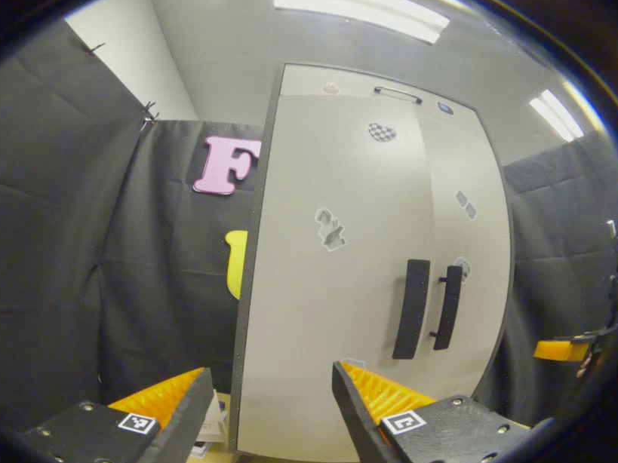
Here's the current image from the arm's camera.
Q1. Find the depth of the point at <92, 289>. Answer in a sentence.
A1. From where the picture was taken, the point at <92, 289> is about 0.576 m away.

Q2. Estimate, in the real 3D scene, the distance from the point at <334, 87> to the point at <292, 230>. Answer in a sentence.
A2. Between the point at <334, 87> and the point at <292, 230>, the distance is 0.384 m.

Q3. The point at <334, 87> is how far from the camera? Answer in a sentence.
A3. From where the picture was taken, the point at <334, 87> is about 0.447 m away.

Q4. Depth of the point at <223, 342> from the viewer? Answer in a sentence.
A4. Looking through the camera, the point at <223, 342> is about 0.766 m away.

